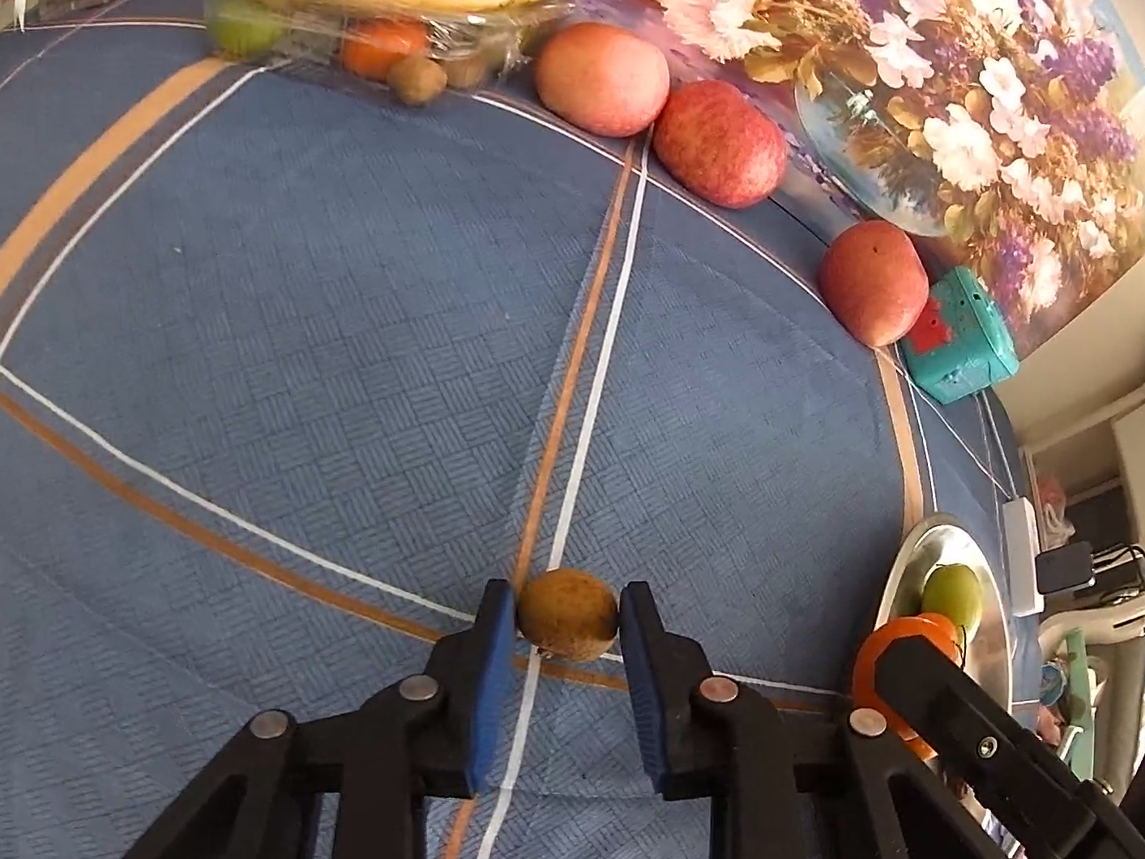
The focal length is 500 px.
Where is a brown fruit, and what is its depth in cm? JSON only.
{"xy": [563, 608], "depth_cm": 11.8}
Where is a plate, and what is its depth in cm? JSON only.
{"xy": [937, 542], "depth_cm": 20.7}
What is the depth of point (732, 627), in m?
0.160
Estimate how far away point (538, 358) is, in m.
0.159
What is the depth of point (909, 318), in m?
0.240
